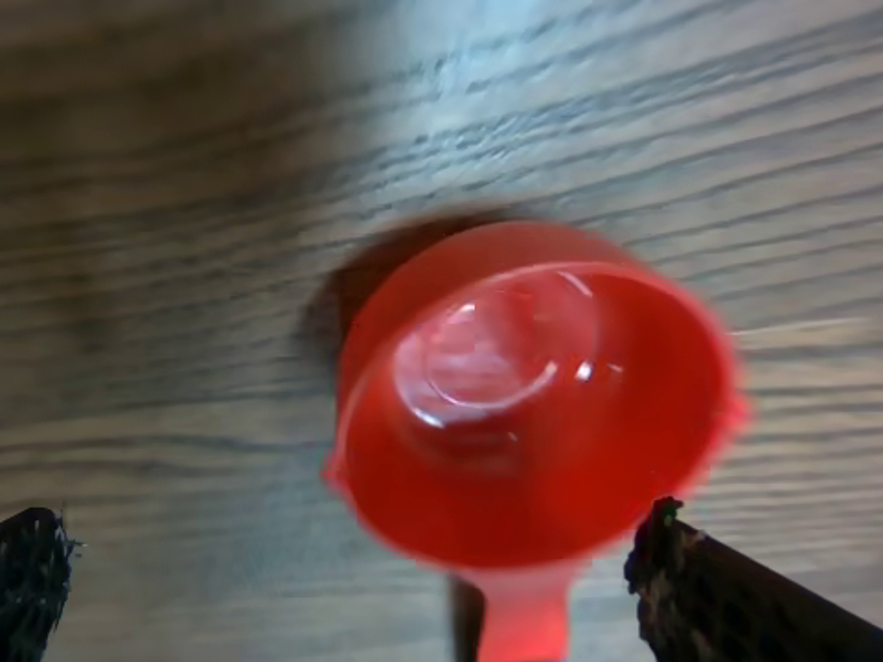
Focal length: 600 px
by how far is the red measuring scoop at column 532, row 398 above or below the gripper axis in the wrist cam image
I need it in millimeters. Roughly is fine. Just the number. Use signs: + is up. 5
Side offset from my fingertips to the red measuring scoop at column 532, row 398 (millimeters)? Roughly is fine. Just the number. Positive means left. -37
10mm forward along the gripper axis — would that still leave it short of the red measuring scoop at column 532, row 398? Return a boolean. true
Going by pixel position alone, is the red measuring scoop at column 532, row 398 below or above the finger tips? above
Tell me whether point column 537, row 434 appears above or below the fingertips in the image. above
